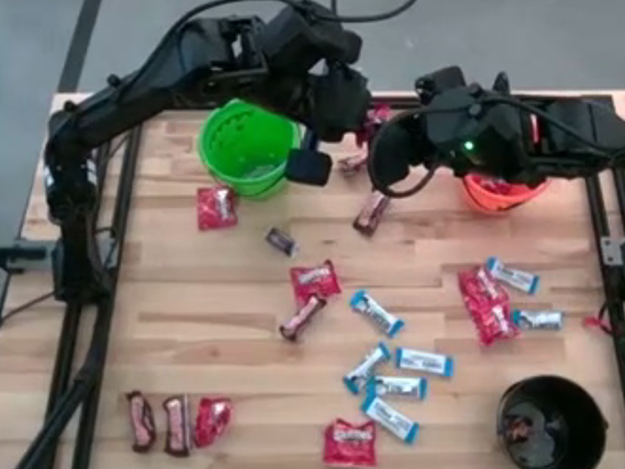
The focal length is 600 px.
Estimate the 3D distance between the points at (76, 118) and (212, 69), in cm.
17.0
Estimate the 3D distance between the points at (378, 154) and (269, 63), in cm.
14.5
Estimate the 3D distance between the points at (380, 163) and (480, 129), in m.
0.13
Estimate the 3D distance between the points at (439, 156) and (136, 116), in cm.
32.3
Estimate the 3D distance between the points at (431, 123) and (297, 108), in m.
0.15
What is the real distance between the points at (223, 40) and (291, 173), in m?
0.18
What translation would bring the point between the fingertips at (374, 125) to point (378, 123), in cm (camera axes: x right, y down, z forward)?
0.4, -0.1, -1.6
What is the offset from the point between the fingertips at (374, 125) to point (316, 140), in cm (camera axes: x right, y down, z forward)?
-7.1, 2.1, -2.9
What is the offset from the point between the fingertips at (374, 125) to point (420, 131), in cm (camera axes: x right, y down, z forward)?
4.6, 1.4, -7.7
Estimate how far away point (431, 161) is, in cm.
67.3
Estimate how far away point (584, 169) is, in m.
0.57
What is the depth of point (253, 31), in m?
0.61
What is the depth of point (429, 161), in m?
0.68
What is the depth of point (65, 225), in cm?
78.9
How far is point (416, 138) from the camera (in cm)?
67.1
